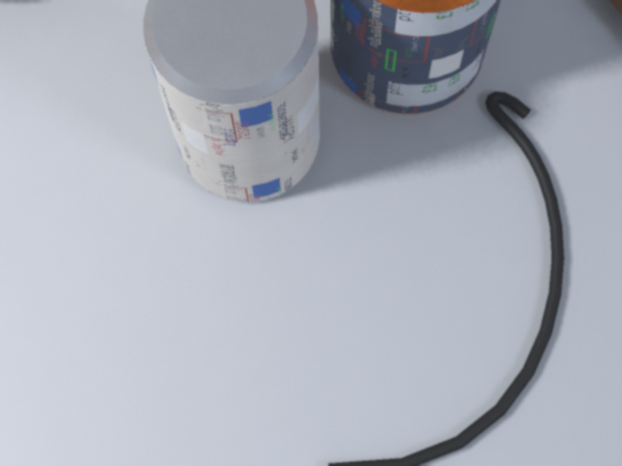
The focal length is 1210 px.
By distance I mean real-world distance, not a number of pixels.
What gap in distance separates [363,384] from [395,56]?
0.472 ft

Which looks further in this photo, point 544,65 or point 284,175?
point 544,65

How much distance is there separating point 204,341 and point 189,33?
15.2 centimetres

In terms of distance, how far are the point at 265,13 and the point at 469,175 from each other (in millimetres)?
153

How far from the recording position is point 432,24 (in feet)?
1.57

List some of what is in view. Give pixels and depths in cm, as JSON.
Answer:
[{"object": "can", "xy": [239, 90], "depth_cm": 44.3}]

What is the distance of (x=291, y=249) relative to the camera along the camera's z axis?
0.55 meters

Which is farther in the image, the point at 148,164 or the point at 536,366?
the point at 148,164

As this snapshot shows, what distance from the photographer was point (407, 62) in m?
0.51

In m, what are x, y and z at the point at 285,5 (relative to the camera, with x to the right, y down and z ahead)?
(-0.010, -0.085, 0.452)

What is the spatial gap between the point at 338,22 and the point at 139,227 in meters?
0.13

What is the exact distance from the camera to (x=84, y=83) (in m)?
0.58

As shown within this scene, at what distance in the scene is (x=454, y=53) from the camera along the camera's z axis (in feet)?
1.68

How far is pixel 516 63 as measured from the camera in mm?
578

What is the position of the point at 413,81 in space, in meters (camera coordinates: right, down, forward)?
(0.045, -0.067, 0.530)

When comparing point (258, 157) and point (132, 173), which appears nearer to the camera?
point (258, 157)

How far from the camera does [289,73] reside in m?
0.45

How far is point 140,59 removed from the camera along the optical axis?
1.904 feet
